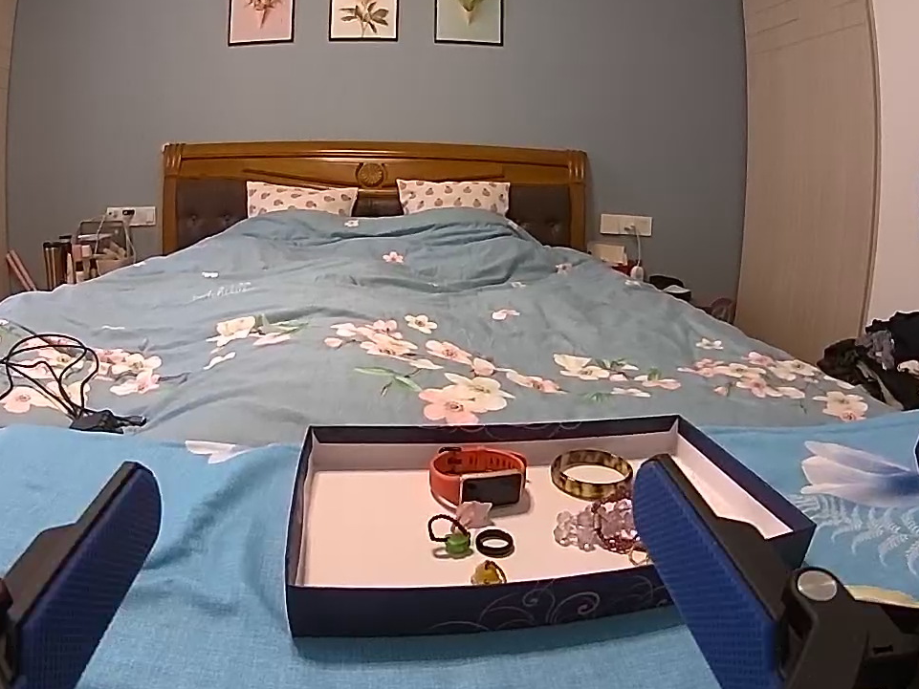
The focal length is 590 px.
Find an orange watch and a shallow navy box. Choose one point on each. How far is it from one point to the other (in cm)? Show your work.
Orange watch: pixel (481, 482), depth: about 35.7 cm
Shallow navy box: pixel (364, 568), depth: about 30.0 cm
Gap in the image plane: about 7.8 cm
Depth gap = 35.7 - 30.0 = 5.7 cm
Straight-line distance = sqrt(gap in the image plane^2 + depth gap^2) = sqrt(7.8^2 + 5.7^2) = 9.7 cm
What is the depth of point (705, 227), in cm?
248.9
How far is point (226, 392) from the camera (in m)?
0.673
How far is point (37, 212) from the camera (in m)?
2.468
